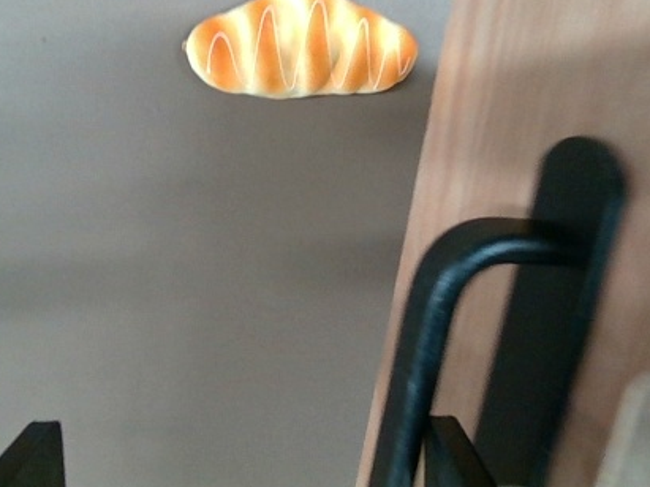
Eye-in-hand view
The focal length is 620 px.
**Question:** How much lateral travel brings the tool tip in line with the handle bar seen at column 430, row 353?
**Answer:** Should be 44 mm right.

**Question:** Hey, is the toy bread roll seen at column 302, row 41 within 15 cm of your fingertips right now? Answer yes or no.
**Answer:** No.

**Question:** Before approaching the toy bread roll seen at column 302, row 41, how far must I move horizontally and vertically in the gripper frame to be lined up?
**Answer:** The gripper should go 23 mm right and 110 mm up.

